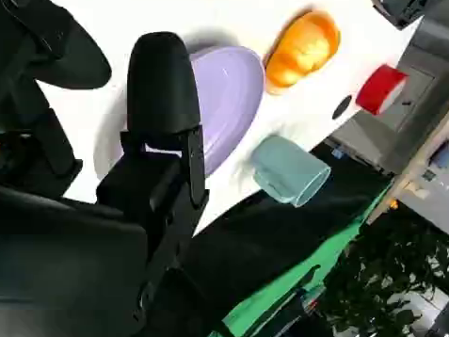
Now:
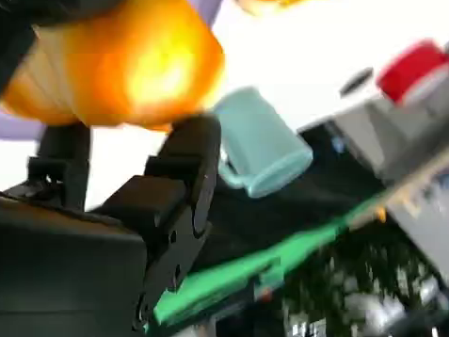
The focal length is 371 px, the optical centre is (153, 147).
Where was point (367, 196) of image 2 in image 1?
[377, 192]
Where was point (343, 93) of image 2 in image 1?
[335, 117]
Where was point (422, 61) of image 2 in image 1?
[385, 81]
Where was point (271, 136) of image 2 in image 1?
[300, 164]
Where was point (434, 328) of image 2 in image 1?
out of view
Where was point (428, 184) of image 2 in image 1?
[426, 167]
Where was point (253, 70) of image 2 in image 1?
[275, 122]
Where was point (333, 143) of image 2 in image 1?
[333, 153]
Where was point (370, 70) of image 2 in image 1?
[350, 97]
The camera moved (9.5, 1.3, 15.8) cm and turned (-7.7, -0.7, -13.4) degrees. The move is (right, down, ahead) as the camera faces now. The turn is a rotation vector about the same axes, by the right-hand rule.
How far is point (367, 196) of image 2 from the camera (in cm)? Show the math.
Same point in image 1: (377, 192)
Lens distortion: small
With the camera's turn undone = (377, 192) rotated by (7.7, 0.7, 13.4) degrees = (369, 193)
Disparity in y = 193 - 196 = -3 px, too small to triangulate
Depth by eye ≈ 91.0 cm
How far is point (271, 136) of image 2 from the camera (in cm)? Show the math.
Same point in image 1: (300, 164)
Lens distortion: small
With the camera's turn undone = (300, 164) rotated by (7.7, 0.7, 13.4) degrees = (303, 149)
Disparity in x = 303 - 271 = 32 px
Pixels from centre = 303 - 153 = 150 px
Depth = (focal length * move right - pixels from centre * move ahead) / disparity = (371 * 9.5 - 150 * 15.8) / 32 = (3524.5 - 2370) / 32 = 1154.5 / 32 = 36.1 cm
